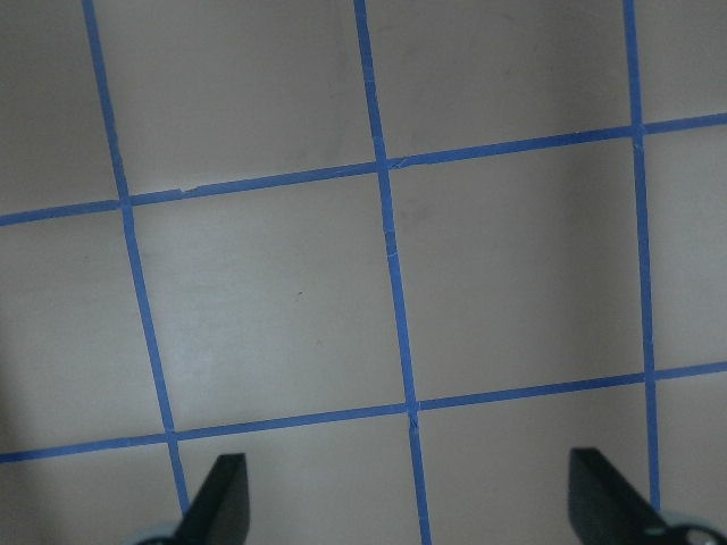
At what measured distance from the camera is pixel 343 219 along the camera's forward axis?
0.499m

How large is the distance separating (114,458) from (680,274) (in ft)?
1.937

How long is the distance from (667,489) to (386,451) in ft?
0.953

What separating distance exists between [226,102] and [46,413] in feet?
1.184

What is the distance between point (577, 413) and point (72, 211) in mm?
529

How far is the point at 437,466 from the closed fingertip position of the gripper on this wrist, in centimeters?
40.6

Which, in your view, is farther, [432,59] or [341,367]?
[341,367]

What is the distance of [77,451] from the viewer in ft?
1.766

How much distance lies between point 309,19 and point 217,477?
43.9 centimetres

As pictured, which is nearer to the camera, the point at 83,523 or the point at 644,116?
the point at 644,116

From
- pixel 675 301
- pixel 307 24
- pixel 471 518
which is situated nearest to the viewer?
pixel 307 24

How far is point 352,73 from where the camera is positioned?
0.478 metres

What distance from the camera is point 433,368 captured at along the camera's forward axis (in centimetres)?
52.1

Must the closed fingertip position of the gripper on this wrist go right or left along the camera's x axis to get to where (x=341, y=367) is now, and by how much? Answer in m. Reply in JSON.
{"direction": "left", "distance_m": 0.036}

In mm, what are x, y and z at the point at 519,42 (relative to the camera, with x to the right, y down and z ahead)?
(138, -206, 473)

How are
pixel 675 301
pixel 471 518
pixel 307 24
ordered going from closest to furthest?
pixel 307 24
pixel 675 301
pixel 471 518

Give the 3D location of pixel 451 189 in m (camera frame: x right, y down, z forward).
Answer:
(0.080, -0.078, 0.493)

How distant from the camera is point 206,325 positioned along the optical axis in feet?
1.695

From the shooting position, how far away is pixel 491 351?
0.517 m

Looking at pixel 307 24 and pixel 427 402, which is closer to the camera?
pixel 307 24

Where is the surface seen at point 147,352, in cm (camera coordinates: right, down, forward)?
(-21.6, 7.9, 52.2)

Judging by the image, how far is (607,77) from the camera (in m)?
0.477

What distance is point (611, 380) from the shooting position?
521 millimetres

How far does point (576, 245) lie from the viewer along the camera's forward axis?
1.642 ft

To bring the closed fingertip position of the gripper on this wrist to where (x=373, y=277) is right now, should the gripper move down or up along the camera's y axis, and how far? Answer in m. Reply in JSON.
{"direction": "up", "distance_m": 0.053}

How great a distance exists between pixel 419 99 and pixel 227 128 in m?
0.178

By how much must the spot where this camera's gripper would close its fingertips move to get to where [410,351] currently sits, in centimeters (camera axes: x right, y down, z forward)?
(3.2, 2.0, 35.8)
